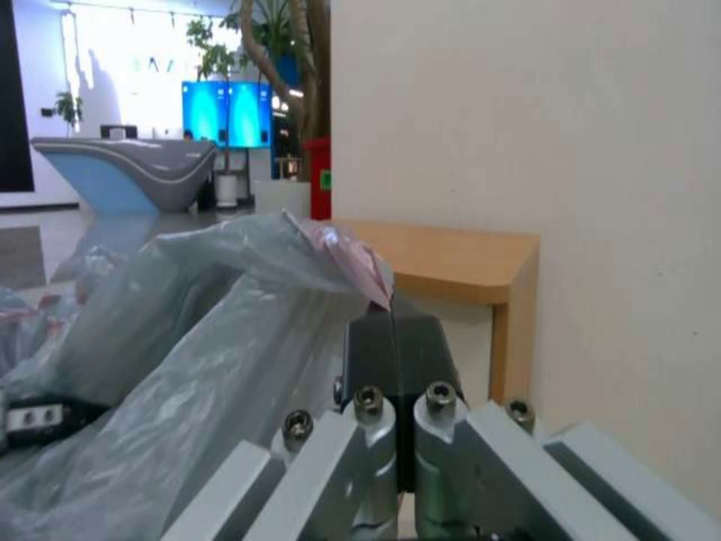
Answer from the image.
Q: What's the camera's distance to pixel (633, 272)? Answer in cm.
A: 56.7 cm
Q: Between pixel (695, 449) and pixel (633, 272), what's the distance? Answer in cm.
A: 22.6 cm
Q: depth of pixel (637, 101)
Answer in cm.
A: 53.5 cm
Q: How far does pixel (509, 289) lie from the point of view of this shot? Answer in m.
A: 0.315 m
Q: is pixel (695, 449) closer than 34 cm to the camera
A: no
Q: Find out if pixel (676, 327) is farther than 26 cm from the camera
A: yes
